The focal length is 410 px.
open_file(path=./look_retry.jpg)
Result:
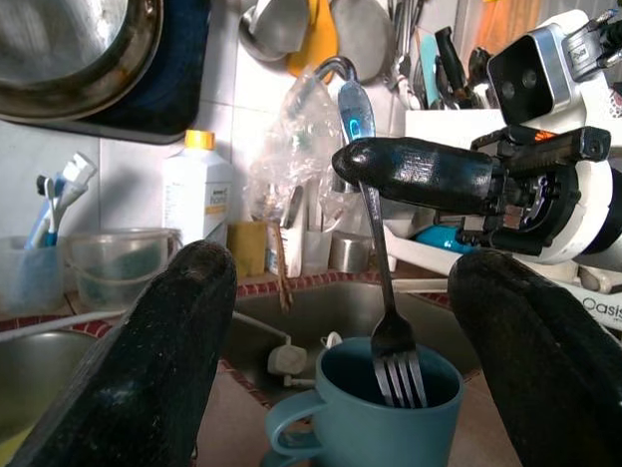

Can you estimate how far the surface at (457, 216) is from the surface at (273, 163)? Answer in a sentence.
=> In the real scene, the surface at (273, 163) and the surface at (457, 216) are separated by 45.6 centimetres, point to point.
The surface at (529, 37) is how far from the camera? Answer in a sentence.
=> Along the camera's viewing axis, the surface at (529, 37) is 18.9 centimetres out.
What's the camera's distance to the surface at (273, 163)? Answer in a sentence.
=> From the lens, the surface at (273, 163) is about 63.4 centimetres away.
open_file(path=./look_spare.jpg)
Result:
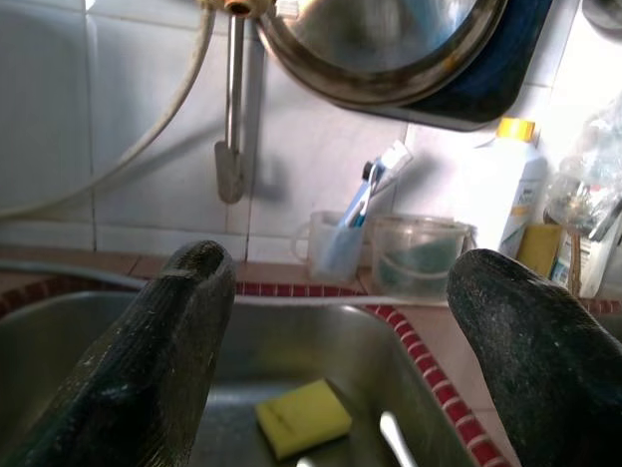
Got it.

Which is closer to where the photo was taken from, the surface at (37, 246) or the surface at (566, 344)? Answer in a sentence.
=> Looking at the surface at (37, 246) and the surface at (566, 344), the camera sits closer to the surface at (566, 344).
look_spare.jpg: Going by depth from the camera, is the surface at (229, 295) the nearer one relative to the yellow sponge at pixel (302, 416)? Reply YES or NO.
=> YES
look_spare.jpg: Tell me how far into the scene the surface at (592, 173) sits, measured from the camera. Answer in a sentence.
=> In camera coordinates, the surface at (592, 173) has a depth of 51.9 centimetres.
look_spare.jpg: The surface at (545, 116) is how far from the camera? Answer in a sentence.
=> The camera depth at the surface at (545, 116) is 53.2 centimetres.
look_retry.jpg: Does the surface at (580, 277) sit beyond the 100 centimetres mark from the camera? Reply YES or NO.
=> NO
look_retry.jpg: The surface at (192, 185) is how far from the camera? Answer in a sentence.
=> The surface at (192, 185) has a depth from the camera of 51.5 centimetres.
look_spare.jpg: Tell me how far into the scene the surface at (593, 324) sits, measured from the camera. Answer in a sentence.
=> The surface at (593, 324) sits 6.5 centimetres from the camera.
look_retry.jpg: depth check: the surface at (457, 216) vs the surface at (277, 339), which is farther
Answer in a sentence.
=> Between the surface at (457, 216) and the surface at (277, 339), the more distant from the lens is the surface at (277, 339).
